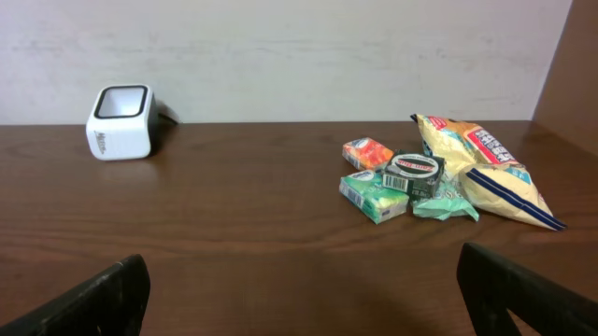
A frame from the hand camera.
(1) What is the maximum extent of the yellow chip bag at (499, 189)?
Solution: 19.5 cm.
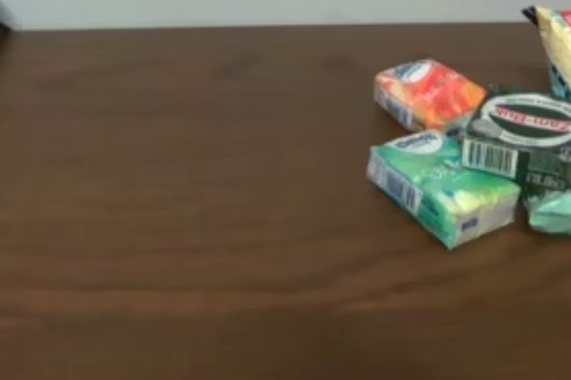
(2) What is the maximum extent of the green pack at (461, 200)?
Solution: 7.6 cm.
